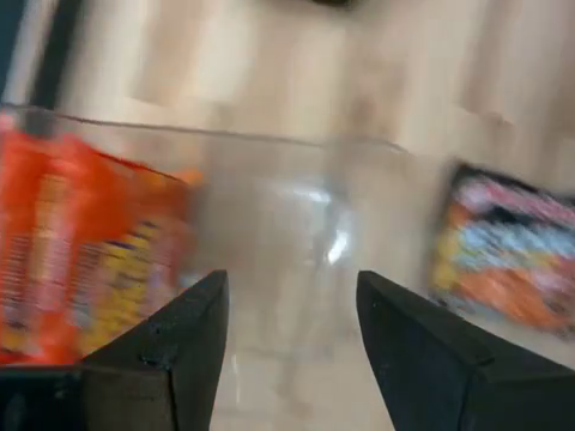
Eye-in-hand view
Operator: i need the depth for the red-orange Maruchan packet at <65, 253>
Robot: It's roughly 19.6 cm from the lens.
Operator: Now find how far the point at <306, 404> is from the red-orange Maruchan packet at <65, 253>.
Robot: Straight line: 21.6 cm.
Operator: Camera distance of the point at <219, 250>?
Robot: Its depth is about 30.4 cm.
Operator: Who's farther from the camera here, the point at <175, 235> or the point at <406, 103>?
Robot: Probably the point at <406, 103>.
